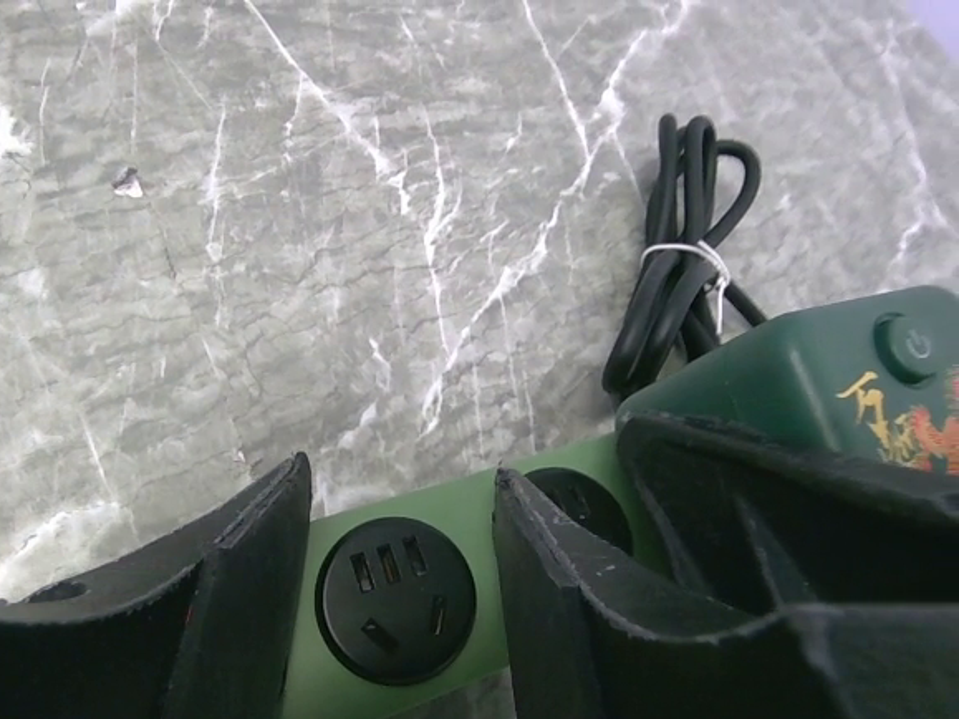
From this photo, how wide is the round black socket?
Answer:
Approximately 3.5 cm
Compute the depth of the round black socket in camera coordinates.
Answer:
Approximately 14.0 cm
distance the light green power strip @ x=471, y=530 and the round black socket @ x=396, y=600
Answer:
Approximately 2.7 cm
